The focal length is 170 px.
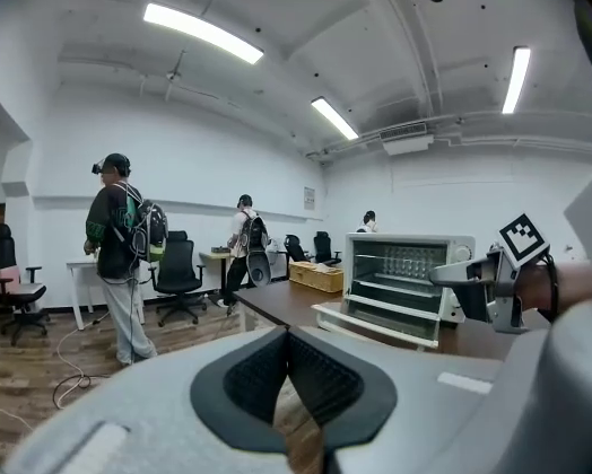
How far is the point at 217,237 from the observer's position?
2547 mm

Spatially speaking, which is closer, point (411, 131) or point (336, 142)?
point (411, 131)

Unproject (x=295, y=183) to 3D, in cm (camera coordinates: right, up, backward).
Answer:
(-0.6, 122.9, -381.3)

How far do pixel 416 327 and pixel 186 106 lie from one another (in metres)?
3.428

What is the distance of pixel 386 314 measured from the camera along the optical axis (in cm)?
50.9

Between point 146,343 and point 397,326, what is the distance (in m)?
1.595

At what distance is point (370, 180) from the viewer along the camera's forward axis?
12.595 feet

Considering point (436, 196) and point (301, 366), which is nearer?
point (301, 366)

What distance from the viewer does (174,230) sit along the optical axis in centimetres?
198.8

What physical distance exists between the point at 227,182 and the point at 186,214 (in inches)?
33.50

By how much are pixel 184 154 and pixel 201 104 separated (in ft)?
3.002

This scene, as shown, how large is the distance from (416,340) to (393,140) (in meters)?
3.746

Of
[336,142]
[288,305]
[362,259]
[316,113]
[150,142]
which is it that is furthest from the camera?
[336,142]

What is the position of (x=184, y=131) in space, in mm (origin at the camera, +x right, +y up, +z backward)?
(-1616, 1597, -2015)

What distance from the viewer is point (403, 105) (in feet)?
8.050

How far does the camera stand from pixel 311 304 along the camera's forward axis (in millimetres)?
617

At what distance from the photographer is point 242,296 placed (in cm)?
66.5

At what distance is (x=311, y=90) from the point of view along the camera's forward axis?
2271 mm

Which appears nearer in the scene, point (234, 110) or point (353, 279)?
point (353, 279)

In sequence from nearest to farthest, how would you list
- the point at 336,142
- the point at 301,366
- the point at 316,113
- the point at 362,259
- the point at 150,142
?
the point at 301,366
the point at 362,259
the point at 150,142
the point at 316,113
the point at 336,142

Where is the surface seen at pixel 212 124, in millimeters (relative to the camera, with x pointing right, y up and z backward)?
(-1323, 1862, -2331)

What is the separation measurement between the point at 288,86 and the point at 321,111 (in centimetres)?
69.9

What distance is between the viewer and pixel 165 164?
1.874 metres
